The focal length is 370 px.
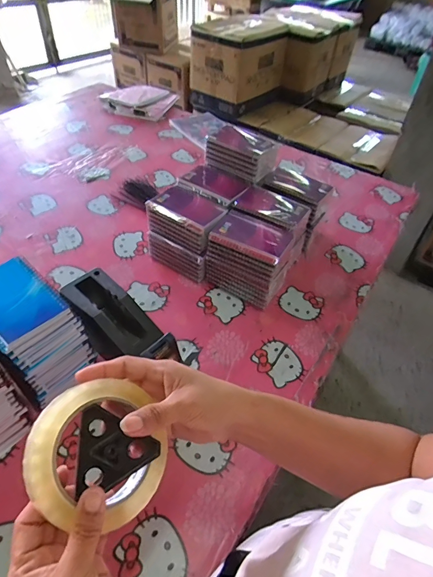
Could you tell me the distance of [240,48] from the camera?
70.65 inches

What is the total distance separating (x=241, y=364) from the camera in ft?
2.00

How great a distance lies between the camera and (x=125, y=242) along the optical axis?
789 mm

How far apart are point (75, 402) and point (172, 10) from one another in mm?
2586

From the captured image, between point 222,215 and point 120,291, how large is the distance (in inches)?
9.60

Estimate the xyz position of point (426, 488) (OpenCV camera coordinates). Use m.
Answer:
(0.130, 0.123, 0.227)

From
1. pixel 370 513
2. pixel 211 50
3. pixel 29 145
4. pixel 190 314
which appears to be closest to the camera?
pixel 370 513

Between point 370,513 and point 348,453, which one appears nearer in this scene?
point 370,513

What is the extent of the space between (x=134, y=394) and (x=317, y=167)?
93.3 cm

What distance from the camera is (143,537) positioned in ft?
1.45

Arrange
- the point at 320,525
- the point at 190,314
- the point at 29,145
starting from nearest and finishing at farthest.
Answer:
the point at 320,525 → the point at 190,314 → the point at 29,145

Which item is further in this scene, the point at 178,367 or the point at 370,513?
the point at 178,367

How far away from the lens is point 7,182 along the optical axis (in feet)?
2.97

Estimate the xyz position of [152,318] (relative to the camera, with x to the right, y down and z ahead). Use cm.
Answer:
(-11.3, 5.3, 66.0)

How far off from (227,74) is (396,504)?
206.4cm

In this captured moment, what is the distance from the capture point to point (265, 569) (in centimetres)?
27.9

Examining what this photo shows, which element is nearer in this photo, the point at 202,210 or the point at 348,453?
the point at 348,453

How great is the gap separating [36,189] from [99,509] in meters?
0.84

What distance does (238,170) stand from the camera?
76.9 centimetres

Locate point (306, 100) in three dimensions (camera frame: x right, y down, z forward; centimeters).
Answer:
(55.0, -114.6, 225.1)

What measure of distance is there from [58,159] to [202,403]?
0.94m

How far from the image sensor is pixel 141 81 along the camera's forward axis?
2.32m

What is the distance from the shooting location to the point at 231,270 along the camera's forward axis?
670 millimetres
